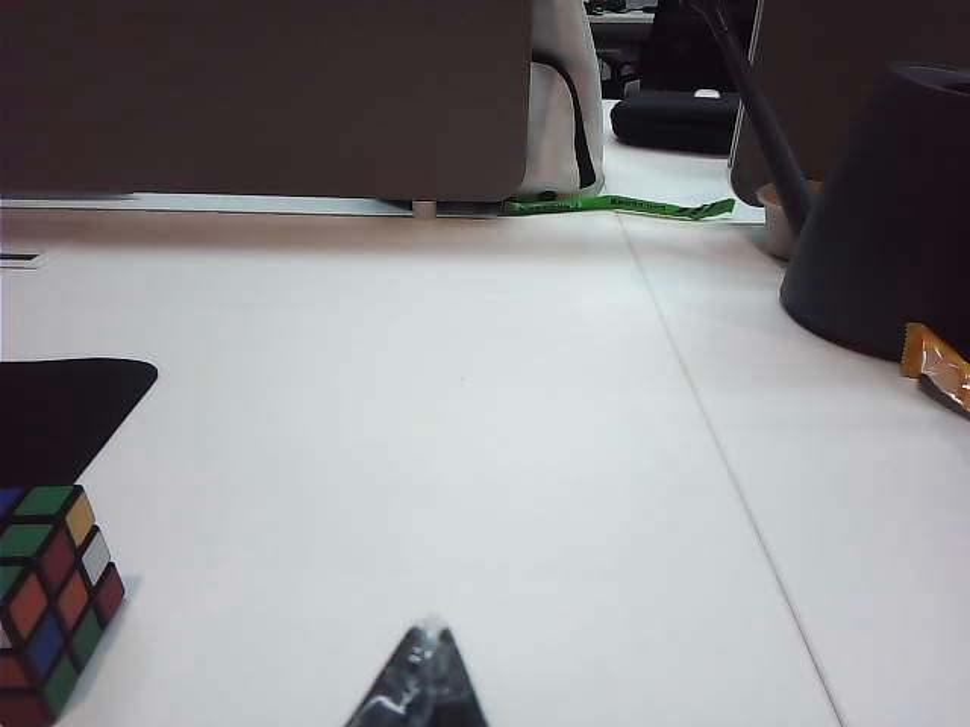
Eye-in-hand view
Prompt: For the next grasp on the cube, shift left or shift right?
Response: left

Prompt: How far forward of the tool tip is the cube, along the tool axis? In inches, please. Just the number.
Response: 3.9

